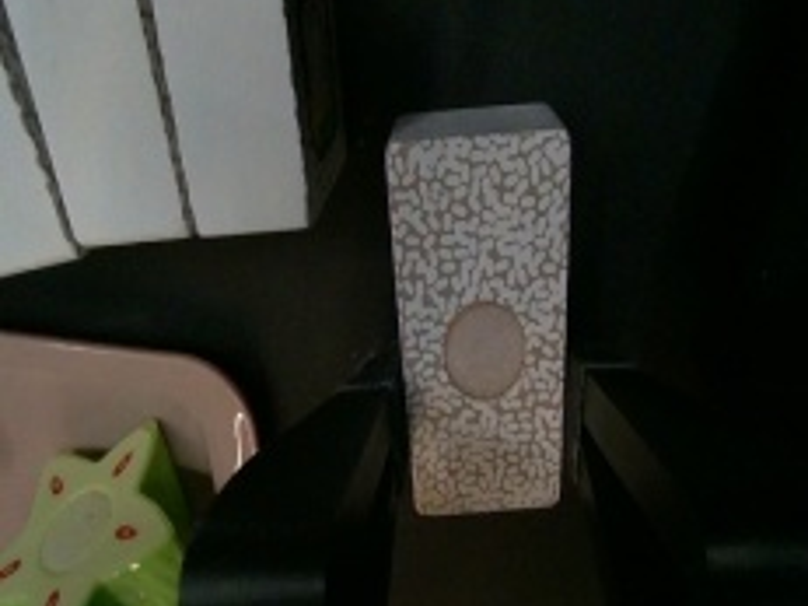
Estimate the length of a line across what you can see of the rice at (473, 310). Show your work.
Real size ≈ 3.5 cm
Edge pixels: (400, 310), (564, 310)
Size in pixels = 564 - 400 = 164 px
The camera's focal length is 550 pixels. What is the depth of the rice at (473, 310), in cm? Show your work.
Distance from the camera = focal length × real size / size in pixels = 550 × 3.5 / 164 = 11.7 cm
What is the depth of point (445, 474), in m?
0.127
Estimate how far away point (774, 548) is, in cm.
7.1
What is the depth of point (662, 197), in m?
0.132
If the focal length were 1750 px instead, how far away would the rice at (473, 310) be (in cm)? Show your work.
Distance from the camera = focal length × real size / size in pixels = 1750 × 3.5 / 164 = 37.3 cm
